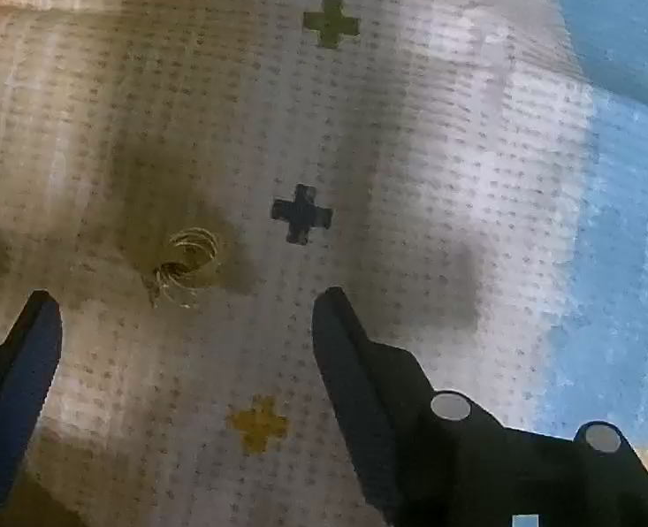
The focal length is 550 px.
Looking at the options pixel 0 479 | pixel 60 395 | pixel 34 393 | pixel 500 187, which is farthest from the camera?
pixel 500 187

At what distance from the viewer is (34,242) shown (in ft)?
0.43

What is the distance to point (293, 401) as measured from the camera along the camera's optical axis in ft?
0.46

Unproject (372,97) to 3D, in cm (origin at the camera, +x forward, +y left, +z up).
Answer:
(14.9, -1.5, 4.6)

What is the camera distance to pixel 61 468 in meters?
0.13

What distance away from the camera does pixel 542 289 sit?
15.1 centimetres

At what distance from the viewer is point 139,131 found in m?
0.14

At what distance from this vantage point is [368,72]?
0.15 metres

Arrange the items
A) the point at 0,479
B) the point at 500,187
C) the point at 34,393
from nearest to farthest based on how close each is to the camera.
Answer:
the point at 0,479, the point at 34,393, the point at 500,187

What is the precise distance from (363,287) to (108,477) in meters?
0.09

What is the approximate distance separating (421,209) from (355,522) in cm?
8.7

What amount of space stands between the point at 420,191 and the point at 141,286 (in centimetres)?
7.9

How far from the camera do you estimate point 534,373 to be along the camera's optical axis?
14.9 centimetres

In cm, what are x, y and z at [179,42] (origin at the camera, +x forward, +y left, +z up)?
(14.3, 4.0, 6.3)

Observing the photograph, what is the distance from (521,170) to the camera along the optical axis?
5.93 inches

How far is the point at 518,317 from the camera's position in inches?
5.89

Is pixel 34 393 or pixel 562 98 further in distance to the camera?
pixel 562 98

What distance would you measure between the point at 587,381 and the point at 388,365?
9.3 centimetres

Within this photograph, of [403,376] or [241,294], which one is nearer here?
[403,376]

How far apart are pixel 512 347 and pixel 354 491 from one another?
58mm

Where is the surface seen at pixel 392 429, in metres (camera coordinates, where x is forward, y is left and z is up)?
(0.081, -0.011, -0.025)

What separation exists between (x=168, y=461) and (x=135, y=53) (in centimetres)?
11.5
